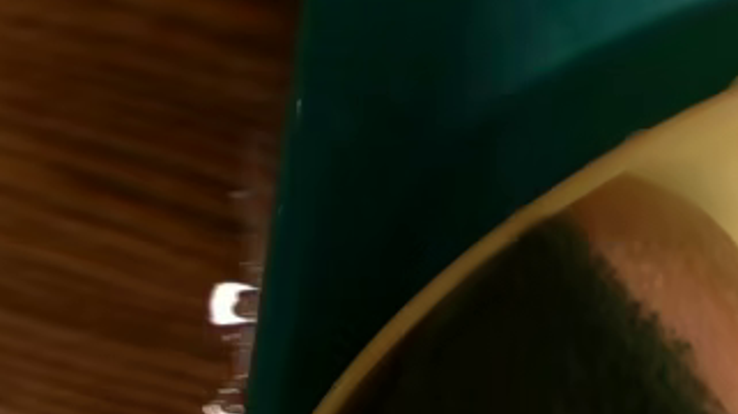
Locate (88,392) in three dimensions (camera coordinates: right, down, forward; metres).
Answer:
(-0.040, 0.027, 0.109)

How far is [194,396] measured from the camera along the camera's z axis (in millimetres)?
106

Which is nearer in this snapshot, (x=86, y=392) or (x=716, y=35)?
(x=716, y=35)

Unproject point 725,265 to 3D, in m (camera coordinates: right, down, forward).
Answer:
(0.041, 0.007, 0.084)

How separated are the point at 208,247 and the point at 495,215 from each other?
1.43 inches

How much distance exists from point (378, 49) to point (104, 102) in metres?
0.034

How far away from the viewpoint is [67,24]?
0.087 meters

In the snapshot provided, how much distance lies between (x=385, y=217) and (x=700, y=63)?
0.039 meters

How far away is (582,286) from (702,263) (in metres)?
0.016

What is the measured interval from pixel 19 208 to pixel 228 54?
0.036 metres

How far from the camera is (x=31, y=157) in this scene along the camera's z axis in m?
0.094

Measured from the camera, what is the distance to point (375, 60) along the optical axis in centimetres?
8.2

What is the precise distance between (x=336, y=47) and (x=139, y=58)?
0.92 inches

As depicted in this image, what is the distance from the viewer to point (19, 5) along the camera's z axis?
0.284 ft

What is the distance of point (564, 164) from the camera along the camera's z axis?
8.4cm

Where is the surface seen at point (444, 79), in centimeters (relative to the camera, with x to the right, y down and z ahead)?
(0.8, -1.4, 8.2)

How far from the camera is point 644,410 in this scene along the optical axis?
0.074m

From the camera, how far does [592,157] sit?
84 mm

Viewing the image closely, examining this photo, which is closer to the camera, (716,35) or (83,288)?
(716,35)

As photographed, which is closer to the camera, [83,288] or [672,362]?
[672,362]

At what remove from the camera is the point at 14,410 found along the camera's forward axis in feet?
0.369
